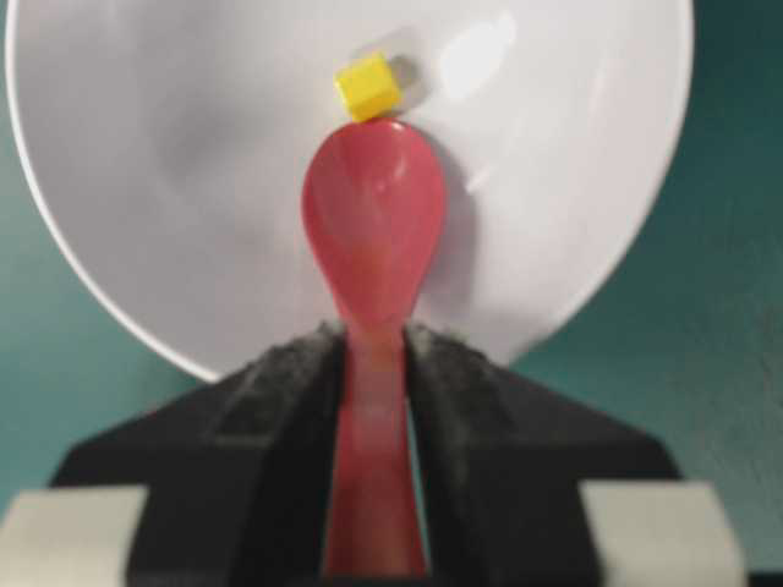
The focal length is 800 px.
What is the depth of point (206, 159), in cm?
20.9
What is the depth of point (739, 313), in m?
0.222
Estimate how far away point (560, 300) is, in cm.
17.2
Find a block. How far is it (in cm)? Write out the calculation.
Position in the image: (367, 88)
Edge pixels: (355, 62), (381, 114)
Span in pixels = sqrt((381 - 355)**2 + (114 - 62)**2) = 58 px
True span ~ 1.4 cm
Distance = focal length * true span / span in pixels = 800 * 1.4 / 58 = 19.3 cm
